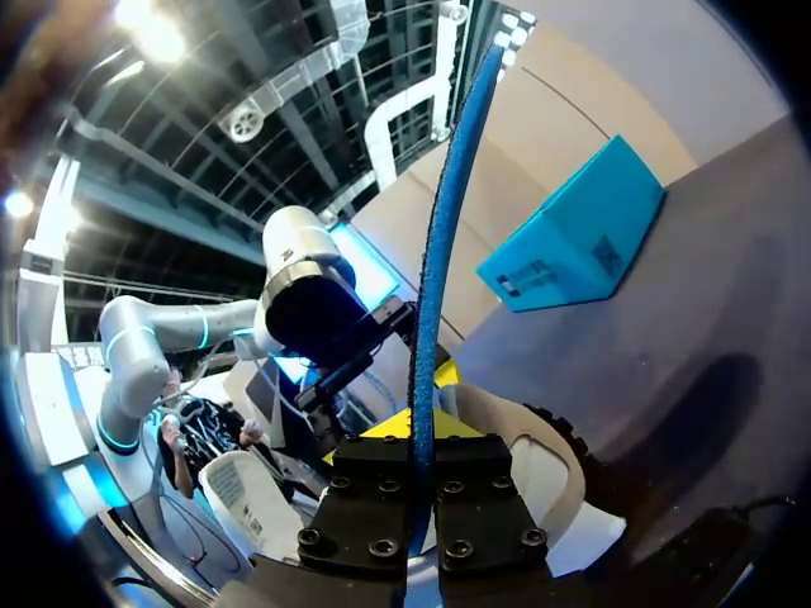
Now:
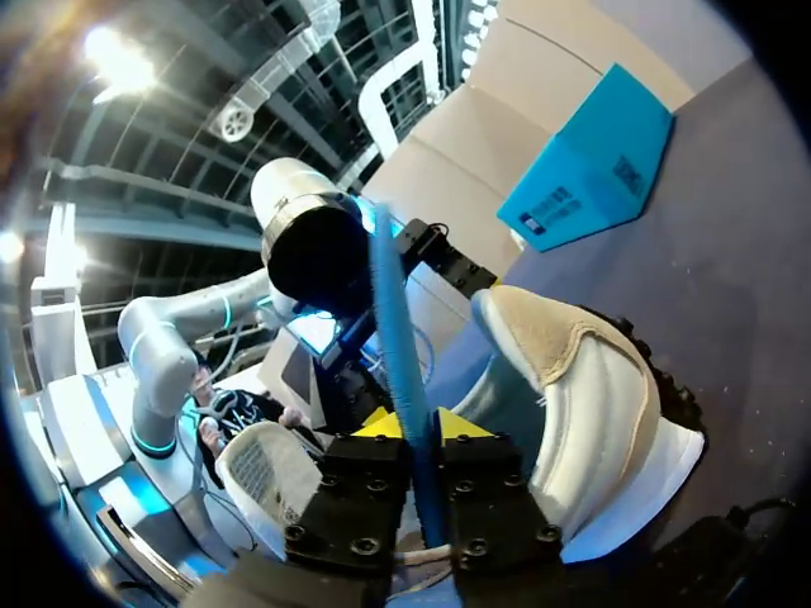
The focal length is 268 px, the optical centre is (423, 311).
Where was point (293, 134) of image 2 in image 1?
[297, 147]
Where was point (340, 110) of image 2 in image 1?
[346, 132]
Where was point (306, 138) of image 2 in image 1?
[308, 154]
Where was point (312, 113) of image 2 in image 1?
[319, 129]
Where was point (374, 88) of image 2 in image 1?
[383, 115]
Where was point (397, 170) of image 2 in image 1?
[390, 204]
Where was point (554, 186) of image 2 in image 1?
[533, 258]
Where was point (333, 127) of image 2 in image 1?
[337, 147]
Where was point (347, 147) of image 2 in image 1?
[346, 170]
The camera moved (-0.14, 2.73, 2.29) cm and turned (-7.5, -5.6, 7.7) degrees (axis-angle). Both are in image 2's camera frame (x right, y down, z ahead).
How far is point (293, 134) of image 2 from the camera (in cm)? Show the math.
Match in image 1: (297, 147)
Lens distortion: too large to triangulate
Estimated depth ≈ 391.5 cm
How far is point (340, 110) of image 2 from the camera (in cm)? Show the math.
Match in image 1: (346, 132)
Lens distortion: too large to triangulate
Estimated depth ≈ 413.1 cm
